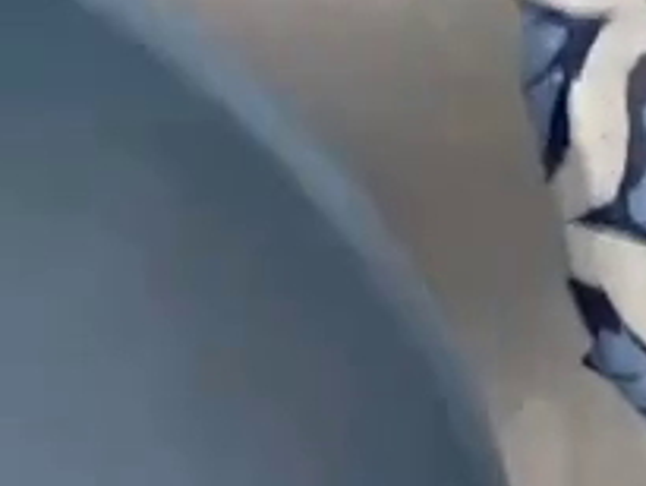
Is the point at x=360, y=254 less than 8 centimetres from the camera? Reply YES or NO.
NO
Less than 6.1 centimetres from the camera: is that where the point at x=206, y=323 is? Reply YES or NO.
NO
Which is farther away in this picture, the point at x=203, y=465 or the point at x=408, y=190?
The point at x=408, y=190
